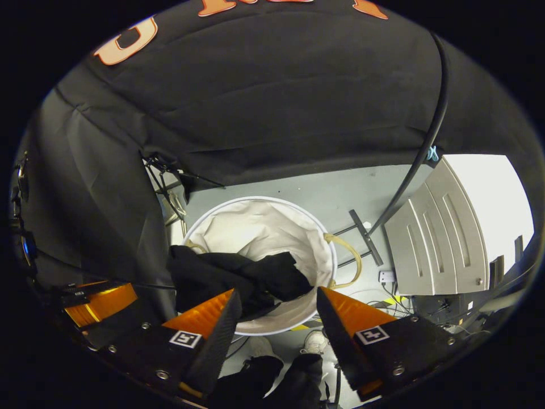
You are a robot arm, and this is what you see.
1. The grey floor at (340,196) and point (200,145): which one is nearer to the camera?
point (200,145)
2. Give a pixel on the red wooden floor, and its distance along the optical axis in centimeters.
I can't answer that: there isn't a red wooden floor in the photo.
3. From where this photo was taken, how far away is point (250,125)?
about 77.5 cm
4. Tell me the distance between point (271,75) and point (394,95).
about 59.8 cm
